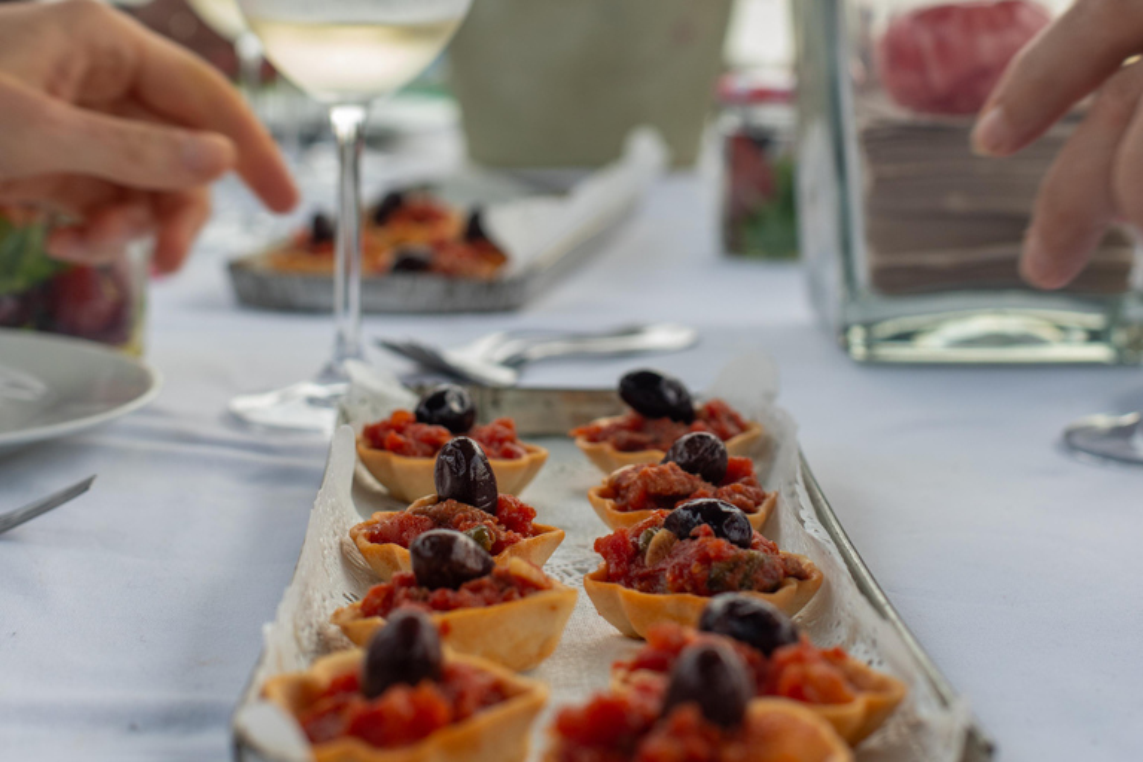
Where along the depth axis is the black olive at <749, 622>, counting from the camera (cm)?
45.6cm.
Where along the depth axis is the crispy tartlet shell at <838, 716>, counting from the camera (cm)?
43.8cm.
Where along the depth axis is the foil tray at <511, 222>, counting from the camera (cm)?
100.8cm.
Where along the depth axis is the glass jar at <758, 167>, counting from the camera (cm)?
101.7cm.
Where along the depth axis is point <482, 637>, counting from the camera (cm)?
48.3cm.
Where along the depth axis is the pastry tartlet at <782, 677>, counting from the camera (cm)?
44.5cm.
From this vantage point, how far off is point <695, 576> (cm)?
51.1cm.
